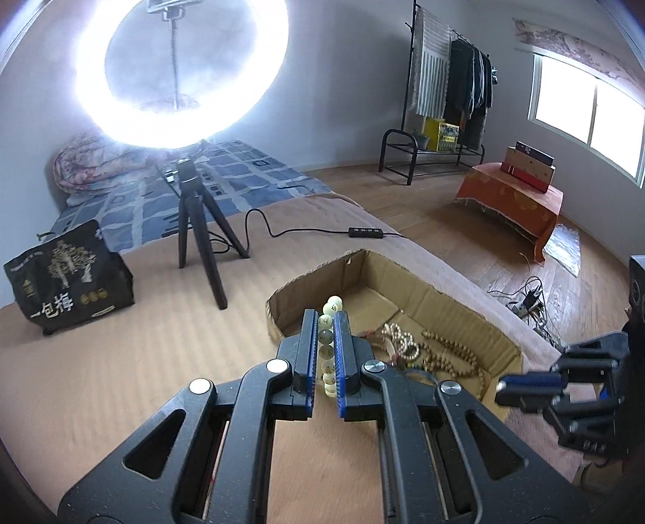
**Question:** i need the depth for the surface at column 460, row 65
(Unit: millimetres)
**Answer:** Roughly 1398 millimetres from the viewpoint.

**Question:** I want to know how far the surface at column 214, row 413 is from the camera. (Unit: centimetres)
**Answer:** The surface at column 214, row 413 sits about 6.1 centimetres away.

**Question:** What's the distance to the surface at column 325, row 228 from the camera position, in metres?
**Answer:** It's about 0.502 metres away.

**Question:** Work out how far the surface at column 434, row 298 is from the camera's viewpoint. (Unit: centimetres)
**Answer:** Maybe 28.1 centimetres.

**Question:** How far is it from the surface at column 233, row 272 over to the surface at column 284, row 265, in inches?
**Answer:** I get 3.3 inches.

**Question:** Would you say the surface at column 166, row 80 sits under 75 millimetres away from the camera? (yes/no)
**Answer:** No.

